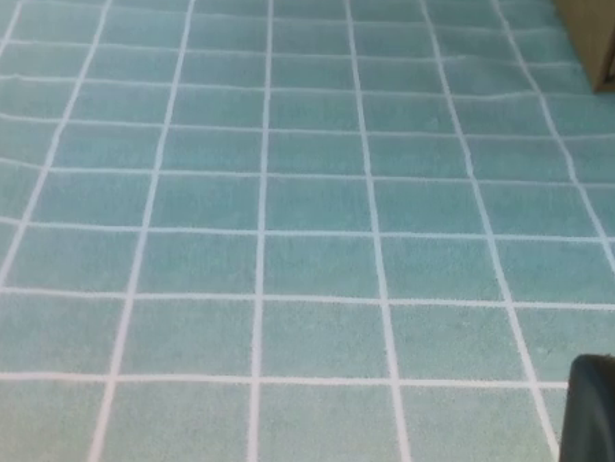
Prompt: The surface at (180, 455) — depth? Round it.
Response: The distance between the lens and the surface at (180, 455) is 10 inches.

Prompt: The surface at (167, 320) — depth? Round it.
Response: The distance between the lens and the surface at (167, 320) is 12 inches.

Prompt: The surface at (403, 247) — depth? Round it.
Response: The distance between the lens and the surface at (403, 247) is 13 inches.

